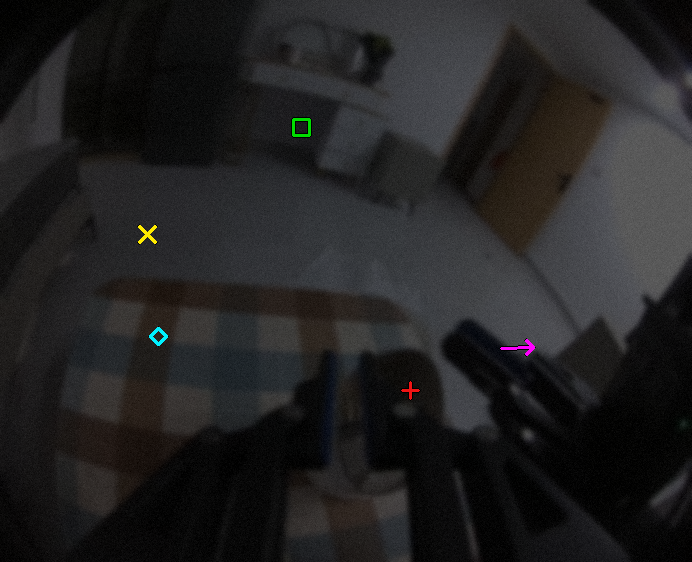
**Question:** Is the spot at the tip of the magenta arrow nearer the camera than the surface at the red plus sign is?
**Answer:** no

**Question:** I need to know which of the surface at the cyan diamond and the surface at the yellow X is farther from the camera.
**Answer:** Probably the surface at the yellow X.

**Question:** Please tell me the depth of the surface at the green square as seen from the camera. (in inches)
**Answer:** 69.6 inches or so.

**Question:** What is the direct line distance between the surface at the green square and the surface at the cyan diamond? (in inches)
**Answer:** They're about 78.9 inches apart.

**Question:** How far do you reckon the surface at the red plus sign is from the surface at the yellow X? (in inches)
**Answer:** Around 43.8 inches, point to point.

